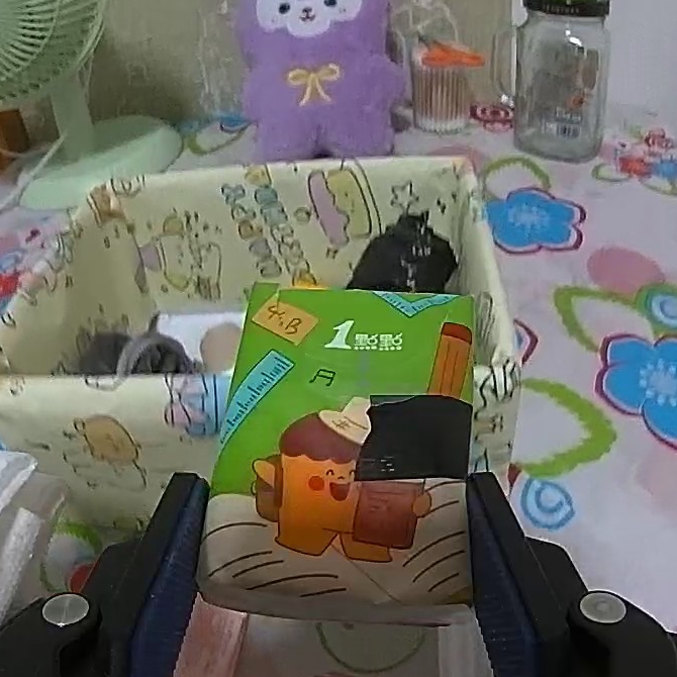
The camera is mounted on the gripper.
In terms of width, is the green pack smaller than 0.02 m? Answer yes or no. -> no
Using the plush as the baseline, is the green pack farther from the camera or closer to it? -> closer
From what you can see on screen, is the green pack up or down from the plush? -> down
